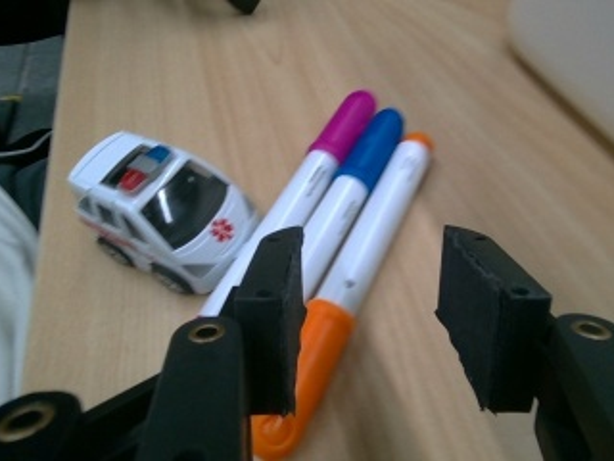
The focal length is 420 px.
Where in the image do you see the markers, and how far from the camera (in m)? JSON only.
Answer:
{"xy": [354, 202], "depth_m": 0.157}

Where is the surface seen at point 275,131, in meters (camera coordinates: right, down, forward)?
(-0.015, -0.048, 0.206)

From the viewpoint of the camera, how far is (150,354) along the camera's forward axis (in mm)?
147

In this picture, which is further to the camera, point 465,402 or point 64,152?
point 64,152

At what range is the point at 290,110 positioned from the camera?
0.702ft

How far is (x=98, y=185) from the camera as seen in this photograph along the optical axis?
14.3cm

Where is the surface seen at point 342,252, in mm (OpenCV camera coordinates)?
(13, 8, 146)

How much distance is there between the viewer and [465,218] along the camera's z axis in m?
0.163

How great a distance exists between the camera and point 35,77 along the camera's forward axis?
56.88 inches

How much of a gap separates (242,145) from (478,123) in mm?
113

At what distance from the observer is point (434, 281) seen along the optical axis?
0.149 meters

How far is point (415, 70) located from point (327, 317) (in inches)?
6.12

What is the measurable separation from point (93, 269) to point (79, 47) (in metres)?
0.178

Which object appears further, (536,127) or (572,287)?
(536,127)

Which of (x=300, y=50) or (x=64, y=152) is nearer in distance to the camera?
(x=64, y=152)

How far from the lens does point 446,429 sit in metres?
0.121

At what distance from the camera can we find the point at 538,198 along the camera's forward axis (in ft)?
0.536

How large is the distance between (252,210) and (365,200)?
44mm
